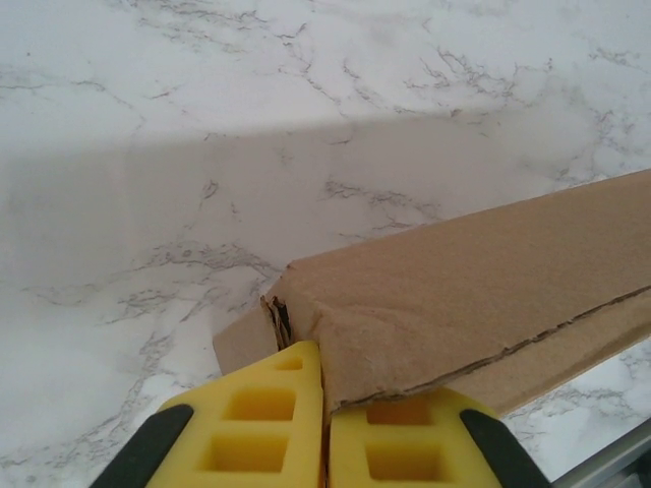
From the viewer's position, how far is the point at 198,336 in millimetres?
240

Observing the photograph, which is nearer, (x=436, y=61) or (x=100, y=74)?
(x=100, y=74)

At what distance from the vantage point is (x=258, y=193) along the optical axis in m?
0.27

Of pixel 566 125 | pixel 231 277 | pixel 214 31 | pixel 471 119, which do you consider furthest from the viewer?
pixel 566 125

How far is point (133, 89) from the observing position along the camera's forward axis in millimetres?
256

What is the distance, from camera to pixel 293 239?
0.27 m

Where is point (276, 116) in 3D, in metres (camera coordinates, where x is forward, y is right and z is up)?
(0.288, -0.035, 0.091)

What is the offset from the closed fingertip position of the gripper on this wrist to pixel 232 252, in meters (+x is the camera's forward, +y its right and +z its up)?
(0.162, -0.060, 0.023)

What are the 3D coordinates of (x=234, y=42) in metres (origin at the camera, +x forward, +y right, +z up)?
(0.289, -0.065, 0.146)

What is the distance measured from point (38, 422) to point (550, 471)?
352 millimetres

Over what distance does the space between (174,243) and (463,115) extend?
26.7cm

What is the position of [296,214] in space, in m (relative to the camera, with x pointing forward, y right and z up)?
(0.278, -0.019, 0.020)

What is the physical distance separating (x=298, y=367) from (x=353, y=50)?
306 millimetres

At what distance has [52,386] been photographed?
20.9 centimetres

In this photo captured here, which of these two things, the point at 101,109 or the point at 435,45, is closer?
the point at 101,109

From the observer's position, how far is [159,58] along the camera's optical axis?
0.874 ft

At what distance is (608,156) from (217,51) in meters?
0.40

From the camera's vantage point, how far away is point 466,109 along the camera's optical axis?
356mm

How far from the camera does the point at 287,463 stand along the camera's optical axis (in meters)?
0.05

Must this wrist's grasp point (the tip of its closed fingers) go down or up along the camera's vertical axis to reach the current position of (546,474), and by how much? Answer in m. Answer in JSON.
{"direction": "down", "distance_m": 0.151}

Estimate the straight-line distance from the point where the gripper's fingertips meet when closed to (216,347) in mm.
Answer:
153

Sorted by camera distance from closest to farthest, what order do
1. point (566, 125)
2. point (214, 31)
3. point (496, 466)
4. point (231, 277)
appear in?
1. point (496, 466)
2. point (231, 277)
3. point (214, 31)
4. point (566, 125)

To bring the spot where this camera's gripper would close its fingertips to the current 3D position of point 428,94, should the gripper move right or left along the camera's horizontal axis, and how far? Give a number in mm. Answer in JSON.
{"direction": "right", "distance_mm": 90}

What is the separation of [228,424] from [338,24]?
0.34 m

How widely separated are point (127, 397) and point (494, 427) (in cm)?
21.8

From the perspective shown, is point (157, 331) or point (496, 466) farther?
point (157, 331)

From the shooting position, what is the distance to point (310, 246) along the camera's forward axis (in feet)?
0.91
